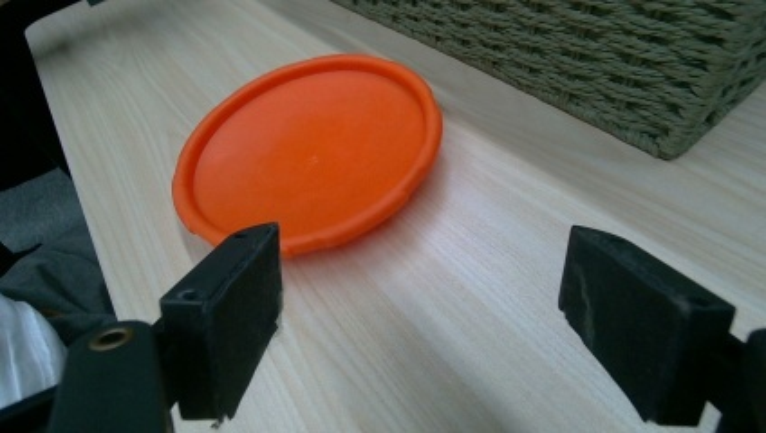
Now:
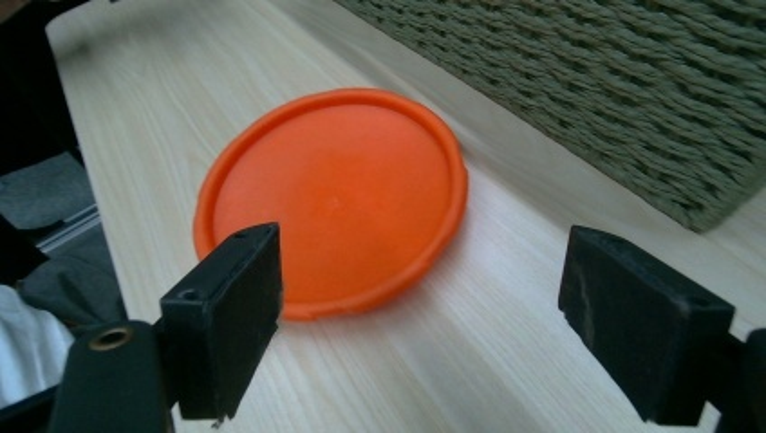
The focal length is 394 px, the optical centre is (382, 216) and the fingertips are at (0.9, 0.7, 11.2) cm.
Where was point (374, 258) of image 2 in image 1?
[353, 202]
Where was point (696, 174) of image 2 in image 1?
[660, 97]
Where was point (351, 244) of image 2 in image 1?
[329, 192]
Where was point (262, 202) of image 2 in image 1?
[242, 165]
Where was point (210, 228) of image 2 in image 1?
[191, 191]
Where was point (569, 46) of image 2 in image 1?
out of view
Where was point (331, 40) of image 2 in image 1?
[308, 24]
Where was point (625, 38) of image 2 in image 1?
out of view
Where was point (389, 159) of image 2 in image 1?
[366, 116]
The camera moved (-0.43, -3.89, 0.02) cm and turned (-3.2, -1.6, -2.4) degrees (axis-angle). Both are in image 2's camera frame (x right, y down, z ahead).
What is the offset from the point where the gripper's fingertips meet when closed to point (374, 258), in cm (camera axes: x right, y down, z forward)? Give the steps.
Match in image 1: (353, 202)
Lens distortion: small
Without the rotation = (353, 202) rotated by (3.2, 1.6, 2.4) degrees = (365, 179)
Shift in y = 179 - 258 = -79 px
Pixels from centre = 179 - 216 = -37 px
Depth = (focal length × move down - pixels from centre × move ahead) / shift = (394 × (-3.89) - (-37) × 0.02) / (-79) = (-1532.66 - (-0.74)) / (-79) = -1531.92 / (-79) = 19.4 cm
Right of the camera = (x - centre x) × depth / focal length = (374 - 382) × 19.4 / 394 = -0.4 cm
Down from the camera = (y - centre y) × depth / focal length = (258 - 216) × 19.4 / 394 = 2.1 cm
Offset = (right, down, depth) - fingertips = (-0.4, 2.1, 19.4) - (0.9, 0.7, 11.2) = (-1.3, 1.4, 8.2) cm
Would closing now pinch that exact spot? no
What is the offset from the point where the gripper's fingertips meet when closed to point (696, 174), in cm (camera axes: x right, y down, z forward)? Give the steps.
Match in image 1: (660, 97)
Lens distortion: small
Without the rotation = (660, 97) rotated by (3.2, 1.6, 2.4) degrees = (688, 82)
Shift in y = 82 - 174 = -92 px
Pixels from centre = 82 - 216 = -134 px
Depth = (focal length × move down - pixels from centre × move ahead) / shift = (394 × (-3.89) - (-134) × 0.02) / (-92) = (-1532.66 - (-2.68)) / (-92) = -1529.98 / (-92) = 16.6 cm
Right of the camera ≈ 13.4 cm
Down from the camera ≈ -1.8 cm
Offset = (right, down, depth) - fingertips = (13.4, -1.8, 16.6) - (0.9, 0.7, 11.2) = (12.5, -2.5, 5.4) cm
Would closing now pinch that exact spot? no
